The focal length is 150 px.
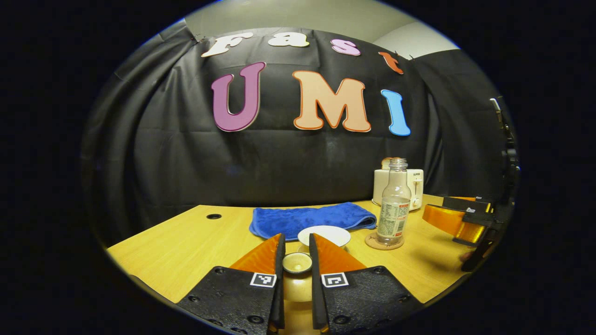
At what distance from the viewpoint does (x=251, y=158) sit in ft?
1.77

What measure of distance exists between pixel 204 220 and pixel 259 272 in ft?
1.36

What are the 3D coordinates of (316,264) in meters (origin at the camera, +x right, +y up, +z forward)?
(0.015, -0.079, 0.090)

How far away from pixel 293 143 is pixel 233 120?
0.26 meters

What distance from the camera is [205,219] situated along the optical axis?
387mm

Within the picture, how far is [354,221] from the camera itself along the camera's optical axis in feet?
1.08

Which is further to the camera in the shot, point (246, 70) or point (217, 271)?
point (246, 70)

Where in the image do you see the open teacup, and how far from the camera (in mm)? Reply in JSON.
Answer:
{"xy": [297, 264], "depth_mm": 103}

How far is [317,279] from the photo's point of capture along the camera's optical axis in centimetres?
7.0

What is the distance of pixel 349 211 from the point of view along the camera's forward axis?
401 mm

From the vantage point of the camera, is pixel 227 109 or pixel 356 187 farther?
pixel 356 187

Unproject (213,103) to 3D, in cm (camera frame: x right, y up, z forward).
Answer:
(-35.0, 32.1, 50.1)

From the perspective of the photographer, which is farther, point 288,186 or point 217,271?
point 288,186

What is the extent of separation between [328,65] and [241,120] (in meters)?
0.52

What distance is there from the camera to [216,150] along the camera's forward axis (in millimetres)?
522

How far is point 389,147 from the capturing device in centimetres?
58.9

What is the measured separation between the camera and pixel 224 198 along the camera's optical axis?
547 millimetres

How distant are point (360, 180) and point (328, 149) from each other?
0.684 ft
